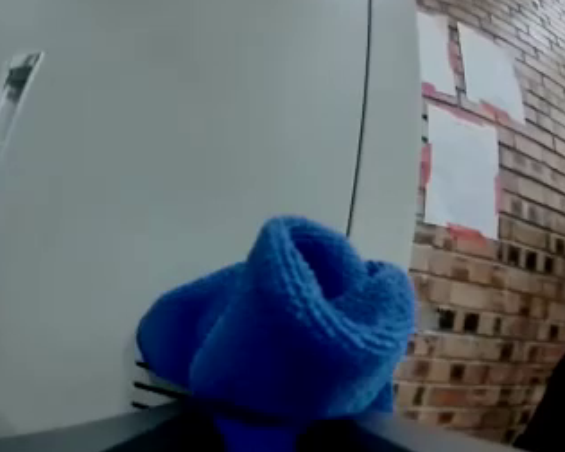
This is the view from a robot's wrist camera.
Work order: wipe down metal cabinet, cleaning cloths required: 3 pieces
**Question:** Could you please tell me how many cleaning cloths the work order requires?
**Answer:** 3 pieces

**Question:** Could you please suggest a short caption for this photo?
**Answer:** Gripper holding a blue cloth

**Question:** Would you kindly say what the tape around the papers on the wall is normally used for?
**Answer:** Tape is normally used for sticking things to a surface.

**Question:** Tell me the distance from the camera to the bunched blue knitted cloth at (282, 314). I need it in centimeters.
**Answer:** 5.4 cm.

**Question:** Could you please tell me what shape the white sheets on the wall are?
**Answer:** The white sheets are rectangular.

